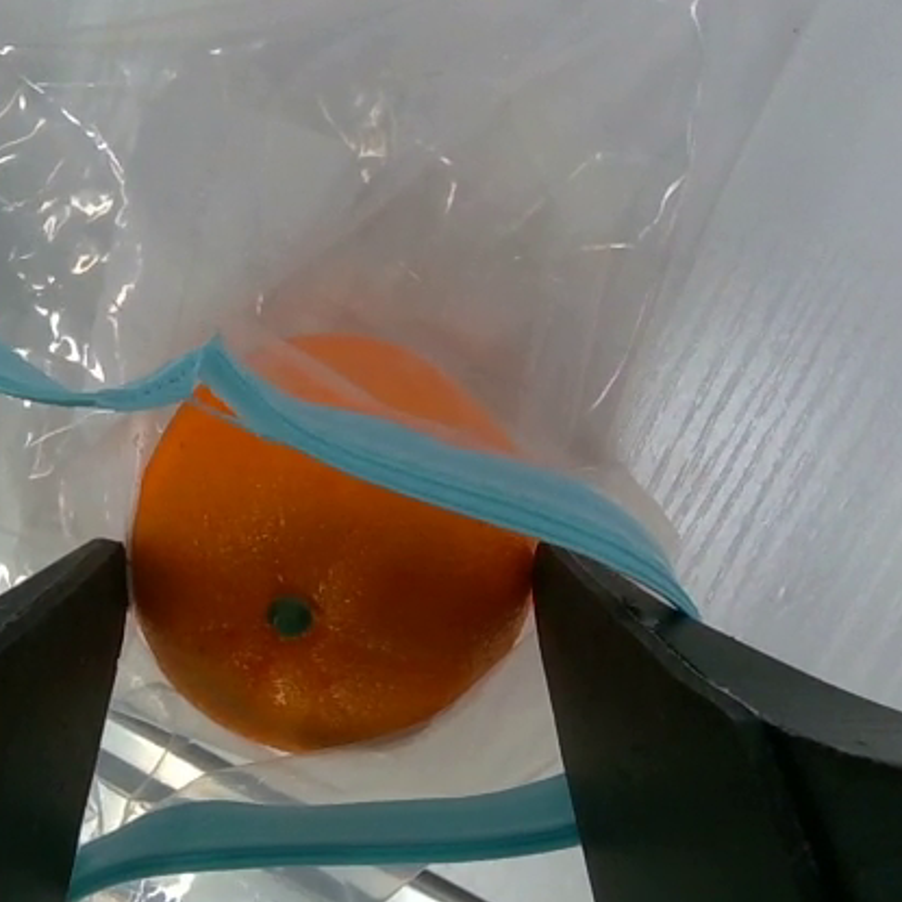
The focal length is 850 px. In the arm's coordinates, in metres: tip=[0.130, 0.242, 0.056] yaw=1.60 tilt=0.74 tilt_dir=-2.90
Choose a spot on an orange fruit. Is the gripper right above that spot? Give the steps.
Orange fruit: at (318, 564)
Where the gripper would land: (328, 555)
Offset right in the picture ≈ 0.001 m
Offset up in the picture ≈ 0.003 m
Picture right, in the arm's axes = (cos(yaw), sin(yaw)) = (cos(1.60), sin(1.60)) = (-0.029, 1.000)
Picture up, in the arm's axes = (-sin(yaw), cos(yaw)) = (-1.000, -0.029)
Move = offset right × picture right + offset up × picture up = 0.001 × (-0.029, 1.000) + 0.003 × (-1.000, -0.029) = (-0.003, 0.001) m
Target = tip + move = (0.130, 0.242) + (-0.003, 0.001) = (0.127, 0.243) m
Length of the move = √((-0.003)² + 0.001²) = 0.003 m
Lined up (within 0.02 m)? 0.003 < 0.02, so yes
